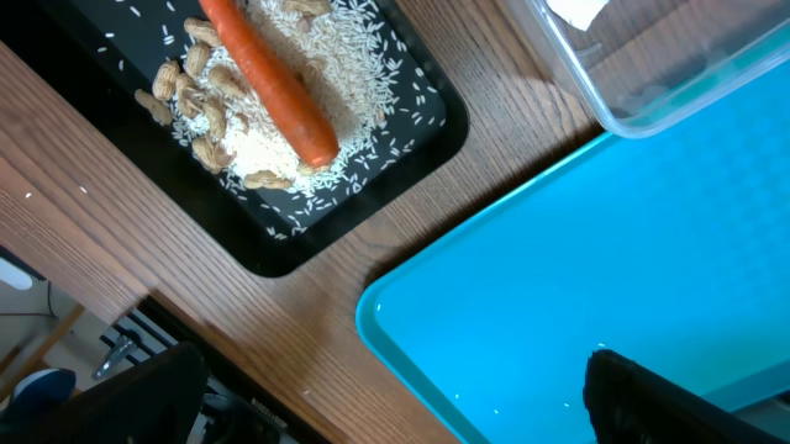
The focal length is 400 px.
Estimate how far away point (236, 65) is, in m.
0.256
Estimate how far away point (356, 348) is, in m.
0.365
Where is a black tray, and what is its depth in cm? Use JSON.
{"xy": [51, 32], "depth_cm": 24.7}
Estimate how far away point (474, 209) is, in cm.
30.5
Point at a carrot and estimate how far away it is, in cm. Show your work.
Location: (305, 128)
Edge pixels: (254, 89), (286, 65)
Apparent span = √((286 - 254)² + (89 - 65)²) = 40 px
True span ≈ 2.4 cm
Depth = focal length · true span / apparent span = 400 · 2.4 / 40 = 24.0 cm
